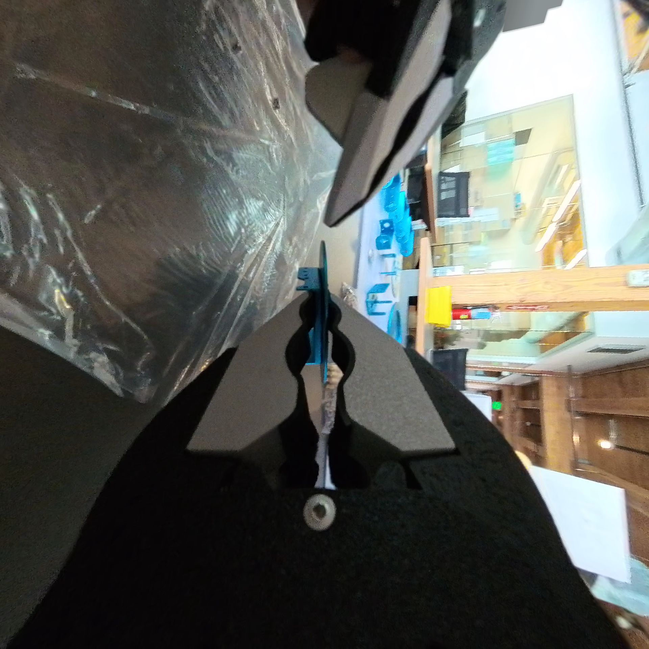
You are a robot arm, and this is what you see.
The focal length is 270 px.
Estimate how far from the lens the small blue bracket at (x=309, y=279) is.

About 5.5 in

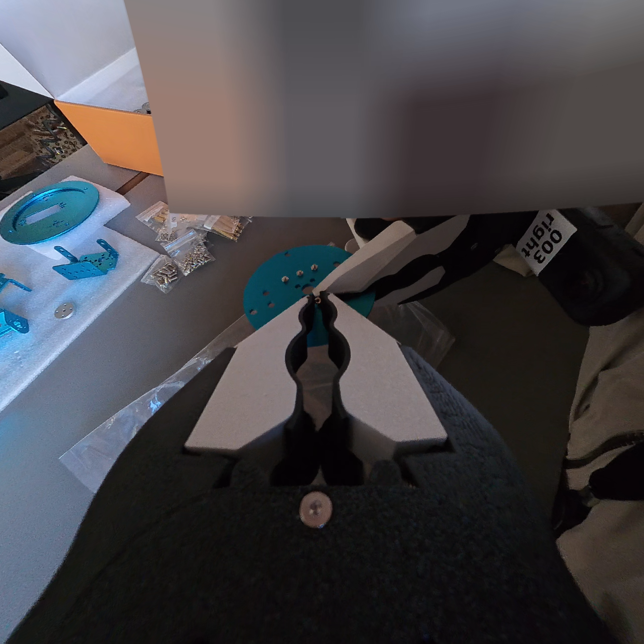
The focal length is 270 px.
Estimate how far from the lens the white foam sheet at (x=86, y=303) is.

About 11.7 in

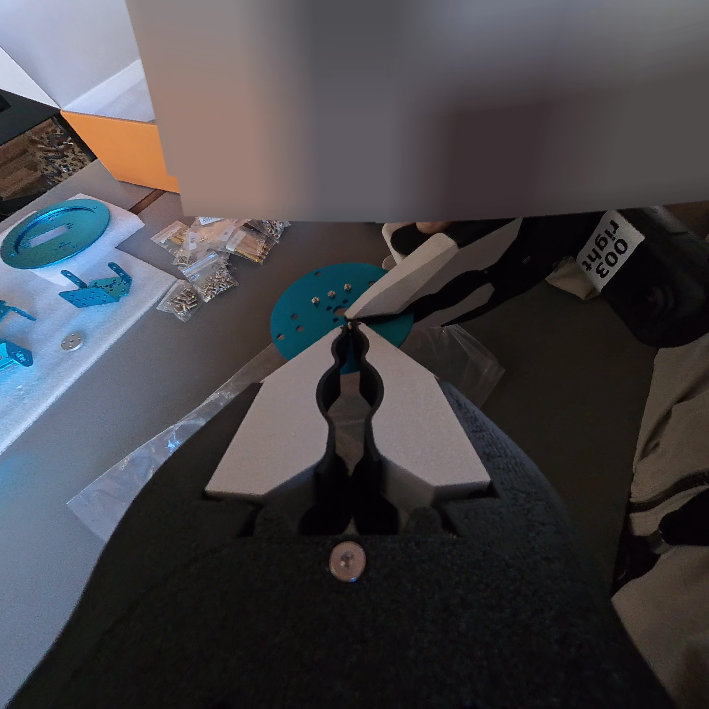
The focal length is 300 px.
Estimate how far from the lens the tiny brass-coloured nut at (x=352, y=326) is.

About 5.4 in

